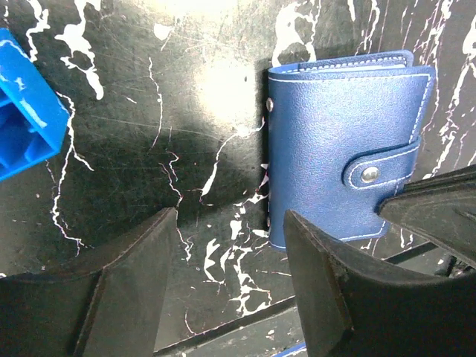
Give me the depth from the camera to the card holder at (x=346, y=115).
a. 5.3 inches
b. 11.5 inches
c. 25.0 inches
a.
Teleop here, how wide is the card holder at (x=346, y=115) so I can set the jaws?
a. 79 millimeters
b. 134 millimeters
a.
